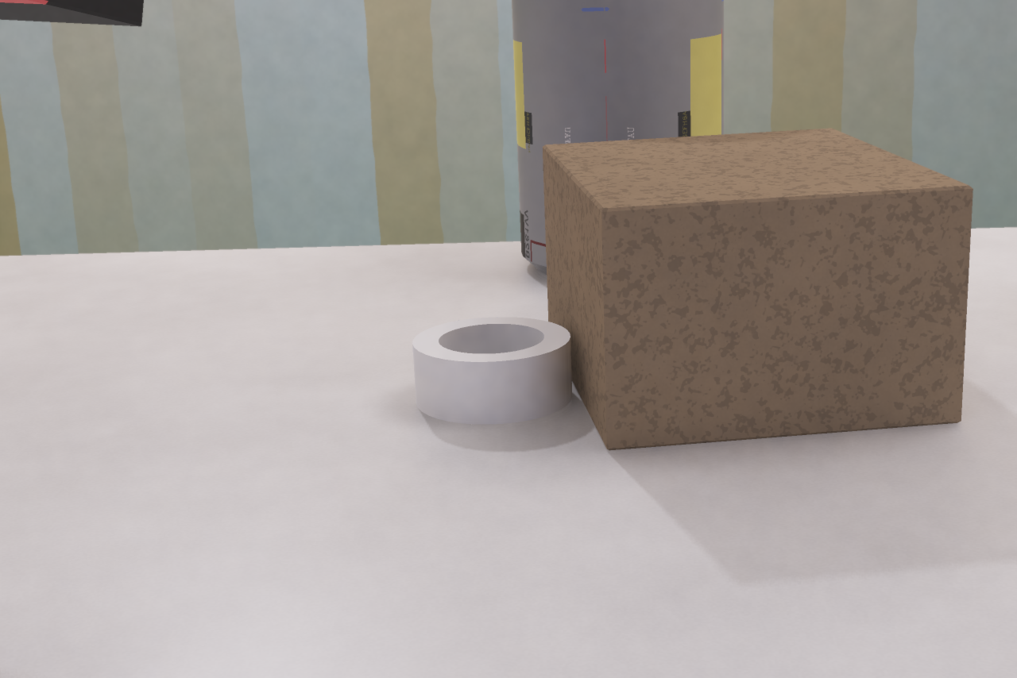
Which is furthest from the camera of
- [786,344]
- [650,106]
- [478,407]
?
[650,106]

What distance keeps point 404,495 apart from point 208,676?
9.5 centimetres

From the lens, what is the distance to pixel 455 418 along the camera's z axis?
41.9 cm

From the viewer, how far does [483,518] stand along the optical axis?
1.153 feet

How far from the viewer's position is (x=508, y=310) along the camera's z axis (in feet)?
1.76

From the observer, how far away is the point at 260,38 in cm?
362.7

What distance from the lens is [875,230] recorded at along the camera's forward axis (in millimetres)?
383

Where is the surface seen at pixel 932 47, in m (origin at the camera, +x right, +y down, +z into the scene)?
(0.999, -0.688, 3.393)

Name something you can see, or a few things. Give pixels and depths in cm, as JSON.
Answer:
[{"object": "box", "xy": [756, 285], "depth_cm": 38.3}]

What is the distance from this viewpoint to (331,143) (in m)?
3.68

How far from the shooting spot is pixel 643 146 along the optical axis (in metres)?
0.47

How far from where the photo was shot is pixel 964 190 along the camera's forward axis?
15.05 inches

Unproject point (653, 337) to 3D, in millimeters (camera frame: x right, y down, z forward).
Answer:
(39, 0, 384)

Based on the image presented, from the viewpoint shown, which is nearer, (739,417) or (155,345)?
(739,417)

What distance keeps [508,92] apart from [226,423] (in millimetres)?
3211

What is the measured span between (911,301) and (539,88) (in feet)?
0.69

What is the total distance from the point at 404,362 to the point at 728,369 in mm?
130

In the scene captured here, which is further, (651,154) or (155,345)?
(155,345)
